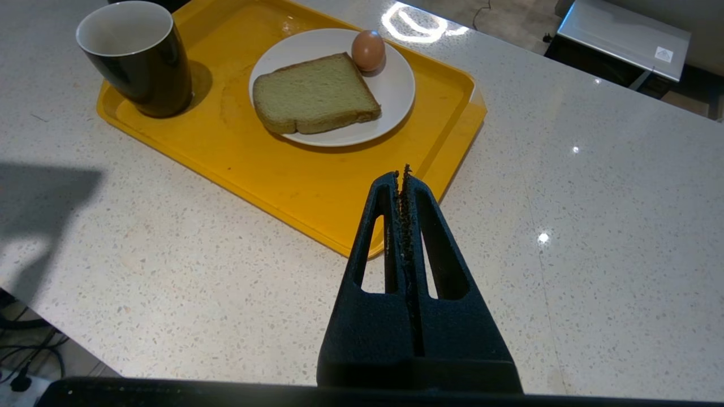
Depth reading at the pale green bread in m? A rough figure will do. Reply in plain English. About 0.43 m from the camera.
Width across the pale green bread, please. Report lengths in m. A rough figure will do. Reply in plain English. 0.13 m wide.
